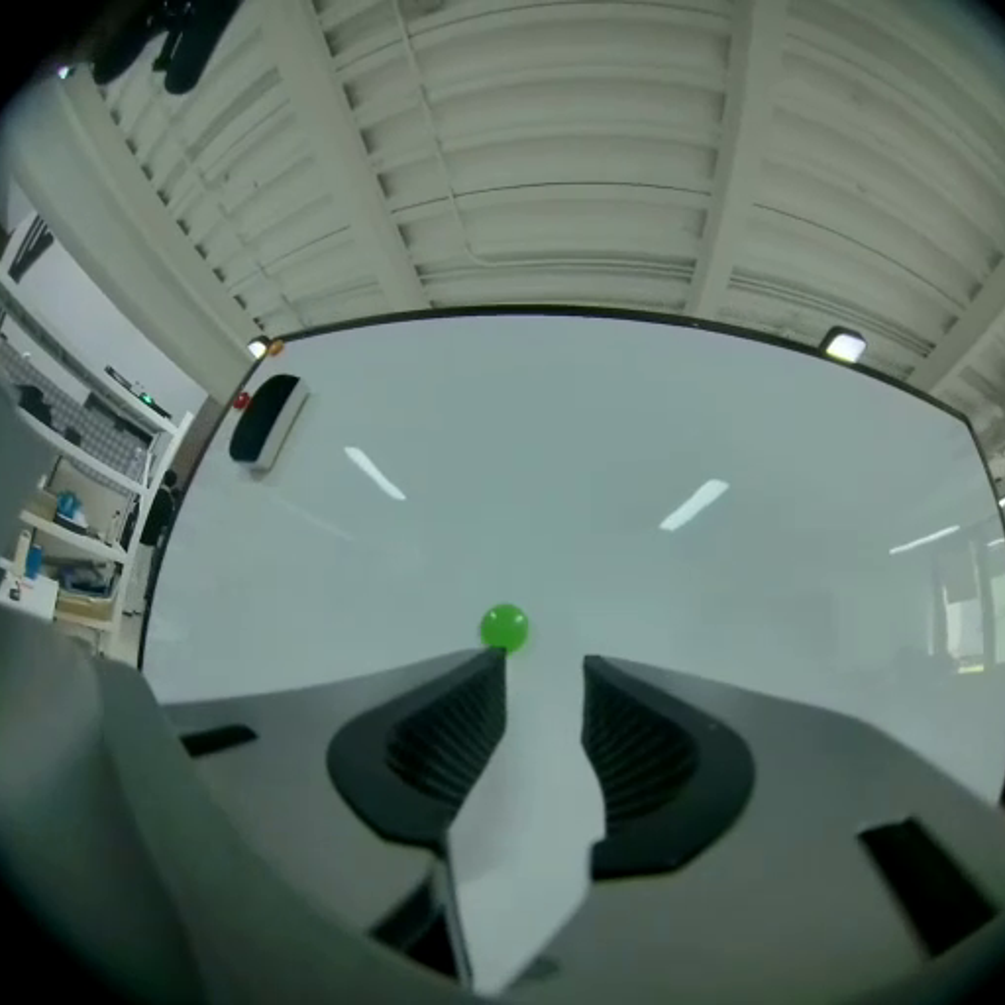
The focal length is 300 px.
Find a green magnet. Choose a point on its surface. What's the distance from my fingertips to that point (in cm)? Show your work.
Where the fingertips would meet: at (523, 636), depth ≈ 10.7 cm
Green magnet: at (501, 631), depth ≈ 18.8 cm
Ahead = object depth − fingertip depth = 18.8 − 10.7 = 8.1 cm
Right of the fingertips ≈ -2.0 cm
Down from the fingertips ≈ 3.7 cm
Distance = √(ahead² + right² + down²) = √(8.1² + (-2.0)² + 3.7²) = 9.1 cm
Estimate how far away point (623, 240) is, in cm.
110.8
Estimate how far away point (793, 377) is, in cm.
26.4
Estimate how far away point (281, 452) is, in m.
0.27
